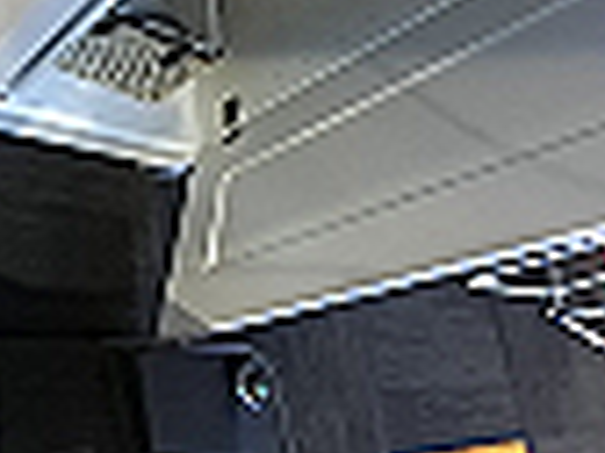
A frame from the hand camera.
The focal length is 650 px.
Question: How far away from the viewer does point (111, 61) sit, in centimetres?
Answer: Approximately 98.9 centimetres.

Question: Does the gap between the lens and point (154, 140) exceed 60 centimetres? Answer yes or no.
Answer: Yes

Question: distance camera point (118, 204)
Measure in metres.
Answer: Close to 1.158 metres.

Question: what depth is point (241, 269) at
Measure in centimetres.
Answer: Roughly 98.6 centimetres.

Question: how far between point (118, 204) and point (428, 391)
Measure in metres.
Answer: Around 0.911 metres, point to point.

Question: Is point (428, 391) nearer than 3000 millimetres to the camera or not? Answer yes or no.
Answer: Yes

